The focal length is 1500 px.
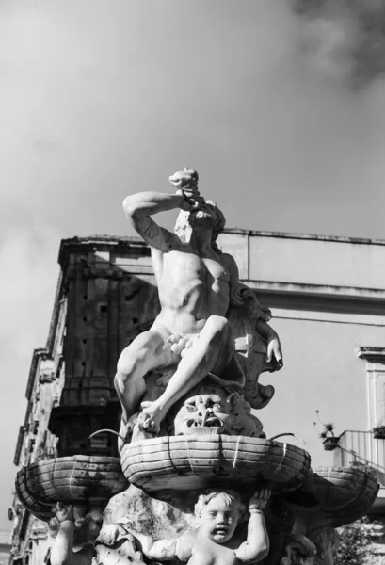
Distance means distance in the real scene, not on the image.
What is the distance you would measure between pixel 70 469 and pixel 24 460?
45.9 m

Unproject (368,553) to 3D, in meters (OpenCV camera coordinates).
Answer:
(3.04, 4.67, 25.83)

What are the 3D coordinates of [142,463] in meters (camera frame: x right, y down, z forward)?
(-0.38, 1.37, 11.34)

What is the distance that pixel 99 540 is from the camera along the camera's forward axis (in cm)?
1153

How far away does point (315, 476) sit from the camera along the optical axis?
12109mm

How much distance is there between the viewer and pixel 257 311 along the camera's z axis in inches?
516

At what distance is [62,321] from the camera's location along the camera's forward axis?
37969mm

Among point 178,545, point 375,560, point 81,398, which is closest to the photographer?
point 178,545

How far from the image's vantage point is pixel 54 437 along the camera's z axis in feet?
126

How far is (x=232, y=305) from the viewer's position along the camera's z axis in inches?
512

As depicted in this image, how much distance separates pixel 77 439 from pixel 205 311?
2048 centimetres

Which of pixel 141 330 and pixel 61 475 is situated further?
pixel 141 330

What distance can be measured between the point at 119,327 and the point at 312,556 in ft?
72.9

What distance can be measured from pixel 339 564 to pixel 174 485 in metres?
13.7

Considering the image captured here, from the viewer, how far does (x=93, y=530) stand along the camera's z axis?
38.8 feet

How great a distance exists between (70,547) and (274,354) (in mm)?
2521

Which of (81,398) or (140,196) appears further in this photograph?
(81,398)

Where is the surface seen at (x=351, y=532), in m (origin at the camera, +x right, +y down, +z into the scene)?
(2.76, 4.34, 26.02)

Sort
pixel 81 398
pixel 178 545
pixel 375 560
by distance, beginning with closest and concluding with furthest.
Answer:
pixel 178 545, pixel 375 560, pixel 81 398

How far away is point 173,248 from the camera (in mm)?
12711

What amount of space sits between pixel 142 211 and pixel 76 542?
2743 mm

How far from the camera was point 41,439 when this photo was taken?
141 ft

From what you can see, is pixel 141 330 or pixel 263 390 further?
pixel 141 330
